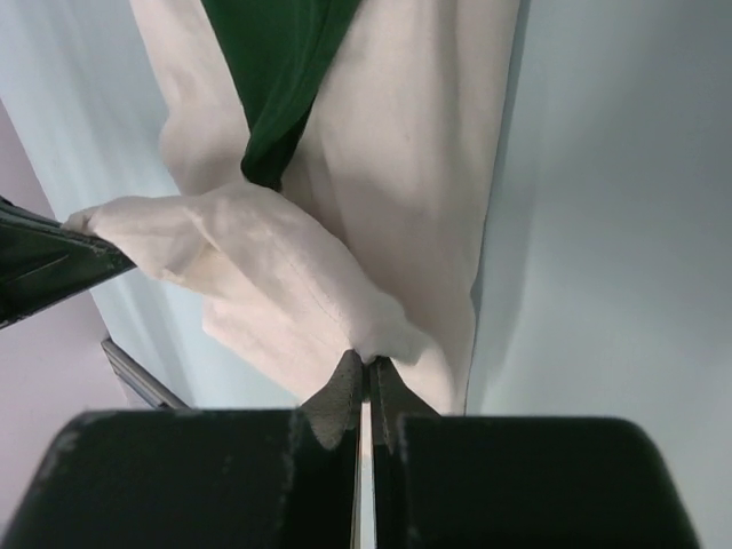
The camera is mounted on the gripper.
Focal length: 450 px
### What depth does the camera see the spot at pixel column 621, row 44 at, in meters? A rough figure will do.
0.14 m

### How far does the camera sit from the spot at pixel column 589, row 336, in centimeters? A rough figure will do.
20 cm

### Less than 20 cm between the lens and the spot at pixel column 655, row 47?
yes

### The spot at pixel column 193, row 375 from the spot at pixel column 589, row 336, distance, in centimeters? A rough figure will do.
51 cm

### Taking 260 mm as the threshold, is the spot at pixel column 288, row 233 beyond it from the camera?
no

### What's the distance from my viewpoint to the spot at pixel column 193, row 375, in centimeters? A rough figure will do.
58 cm

